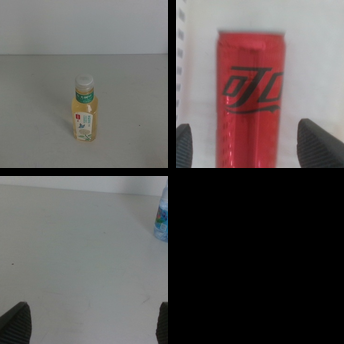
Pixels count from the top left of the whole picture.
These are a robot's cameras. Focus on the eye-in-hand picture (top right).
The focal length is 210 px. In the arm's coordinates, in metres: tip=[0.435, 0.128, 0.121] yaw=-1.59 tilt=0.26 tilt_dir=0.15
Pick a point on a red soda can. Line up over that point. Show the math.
Red soda can: at (250, 97)
Where the gripper would land: (247, 117)
Gap right in the picture ≈ 0.003 m
Gap up in the picture ≈ 0.015 m
Picture right, in the arm's axes = (cos(yaw), sin(yaw)) = (cos(-1.59), sin(-1.59)) = (-0.019, -1.000)
Picture up, in the arm's axes = (-sin(yaw), cos(yaw)) = (1.000, -0.019)
Move = gap right × picture right + gap up × picture up = 0.003 × (-0.019, -1.000) + 0.015 × (1.000, -0.019) = (0.015, -0.003) m
New position = tip + move = (0.435, 0.128) + (0.015, -0.003) = (0.450, 0.125) m
Length of the move = √(0.015² + (-0.003)²) = 0.015 m
Lined up to begin with (within 0.02 m)? 0.015 < 0.02, so yes
